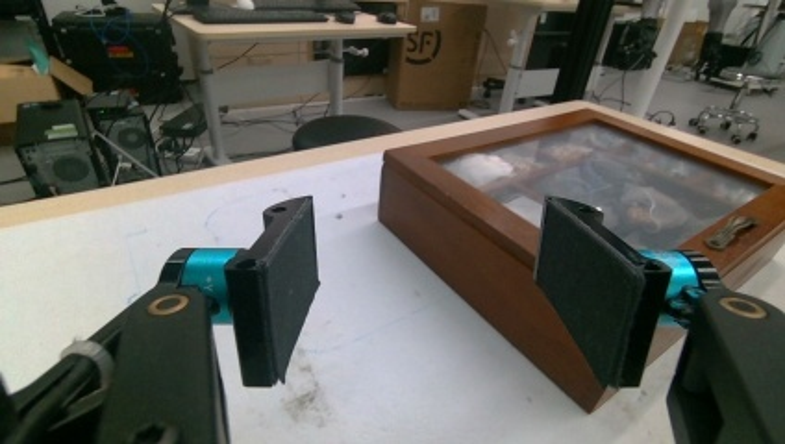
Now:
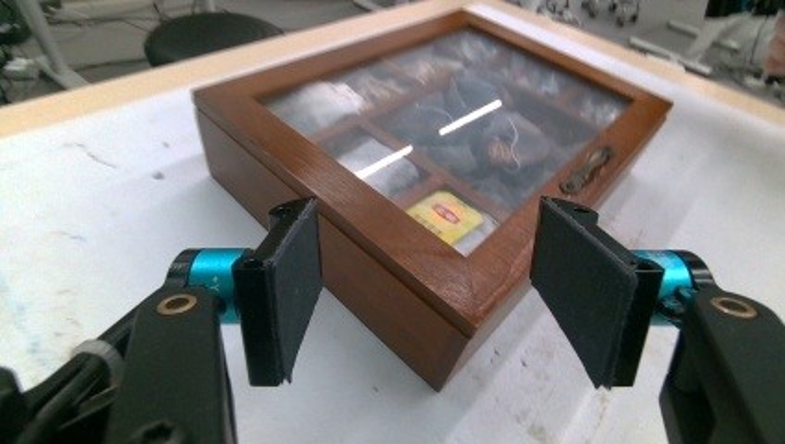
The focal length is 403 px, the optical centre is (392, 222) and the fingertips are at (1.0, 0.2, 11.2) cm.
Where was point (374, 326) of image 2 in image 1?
[525, 347]
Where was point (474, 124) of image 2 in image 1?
[612, 193]
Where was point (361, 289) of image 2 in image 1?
[519, 308]
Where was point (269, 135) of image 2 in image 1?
[447, 183]
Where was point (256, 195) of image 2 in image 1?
[425, 232]
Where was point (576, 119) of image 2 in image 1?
[711, 197]
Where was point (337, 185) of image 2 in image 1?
[507, 221]
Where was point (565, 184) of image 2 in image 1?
[709, 241]
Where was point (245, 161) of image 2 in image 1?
[422, 204]
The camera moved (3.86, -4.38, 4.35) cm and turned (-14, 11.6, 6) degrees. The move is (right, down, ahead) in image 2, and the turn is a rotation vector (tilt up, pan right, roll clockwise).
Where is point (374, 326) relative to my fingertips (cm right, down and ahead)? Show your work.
In image 1: (525, 347)
Lens distortion: small
Corrected for the turn = (525, 347) rotated by (14, -11.6, -6) degrees = (442, 232)
Shift in y = 232 − 326 = -94 px
Pixels from centre = 232 − 222 = 10 px
Depth = (focal length × move down − pixels from centre × move ahead) / shift = (403 × (-4.38) − 10 × 4.35) / (-94) = (-1765.14 − 43.5) / (-94) = -1808.64 / (-94) = 19.2 cm
Right of the camera = (x − centre x) × depth / focal length = (374 − 392) × 19.2 / 403 = -0.9 cm
Down from the camera = (y − centre y) × depth / focal length = (326 − 222) × 19.2 / 403 = 5.0 cm
From the fingertips = (right, down, depth) − fingertips = (-0.9, 5.0, 19.2) − (1.0, 0.2, 11.2) = (-1.9, 4.8, 8.0) cm
Between the fingers? no
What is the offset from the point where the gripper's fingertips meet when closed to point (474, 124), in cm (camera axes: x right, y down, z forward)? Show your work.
In image 1: (612, 193)
Lens distortion: small
Corrected for the turn = (612, 193) rotated by (14, -11.6, -6) degrees = (515, 78)
Shift in y = 78 − 124 = -46 px
Pixels from centre = 78 − 222 = -144 px
Depth = (focal length × move down − pixels from centre × move ahead) / shift = (403 × (-4.38) − (-144) × 4.35) / (-46) = (-1765.14 − (-626.4)) / (-46) = -1138.74 / (-46) = 24.8 cm
Right of the camera = (x − centre x) × depth / focal length = (474 − 392) × 24.8 / 403 = 5.0 cm
Down from the camera = (y − centre y) × depth / focal length = (124 − 222) × 24.8 / 403 = -6.0 cm
From the fingertips = (right, down, depth) − fingertips = (5.0, -6.0, 24.8) − (1.0, 0.2, 11.2) = (4.0, -6.2, 13.6) cm
Between the fingers? no
